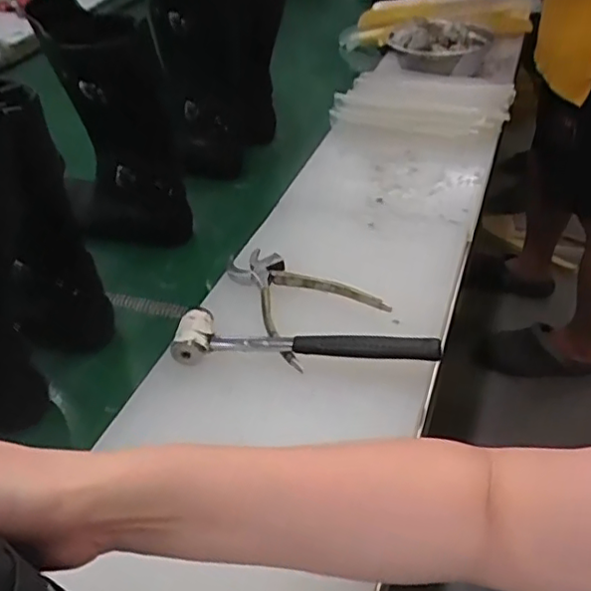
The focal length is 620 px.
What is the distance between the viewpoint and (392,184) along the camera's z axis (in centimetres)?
78.2

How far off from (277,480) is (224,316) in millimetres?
379

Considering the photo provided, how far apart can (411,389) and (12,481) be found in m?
0.357

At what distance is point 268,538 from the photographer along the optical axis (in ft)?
1.036

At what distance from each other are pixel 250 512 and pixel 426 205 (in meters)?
0.528

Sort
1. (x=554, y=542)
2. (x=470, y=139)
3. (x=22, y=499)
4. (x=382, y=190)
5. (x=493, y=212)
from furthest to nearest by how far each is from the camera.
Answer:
(x=493, y=212) > (x=470, y=139) > (x=382, y=190) > (x=554, y=542) > (x=22, y=499)

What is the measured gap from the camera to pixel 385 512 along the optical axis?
1.067 ft

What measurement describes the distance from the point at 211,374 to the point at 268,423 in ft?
0.229

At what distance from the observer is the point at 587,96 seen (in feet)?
3.333

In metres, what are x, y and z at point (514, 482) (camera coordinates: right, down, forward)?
(0.115, 0.098, 0.325)

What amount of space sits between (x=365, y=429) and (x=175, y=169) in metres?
0.410

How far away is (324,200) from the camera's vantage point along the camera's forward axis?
77.5 centimetres

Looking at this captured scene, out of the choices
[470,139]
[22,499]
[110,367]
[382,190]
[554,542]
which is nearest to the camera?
[22,499]

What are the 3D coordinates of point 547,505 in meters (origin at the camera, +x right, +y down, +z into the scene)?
(0.129, 0.108, 0.316)

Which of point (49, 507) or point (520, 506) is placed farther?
point (520, 506)

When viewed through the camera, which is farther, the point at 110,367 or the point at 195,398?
the point at 110,367

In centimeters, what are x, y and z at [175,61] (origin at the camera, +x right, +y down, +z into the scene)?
(-17.0, -33.1, 87.5)

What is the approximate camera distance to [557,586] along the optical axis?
1.057 feet

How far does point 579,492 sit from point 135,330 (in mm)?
503

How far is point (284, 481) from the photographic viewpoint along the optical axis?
1.021ft

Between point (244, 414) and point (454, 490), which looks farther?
point (244, 414)

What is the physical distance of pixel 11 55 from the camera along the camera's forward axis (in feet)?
4.685

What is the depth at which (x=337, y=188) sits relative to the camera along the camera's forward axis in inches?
31.76
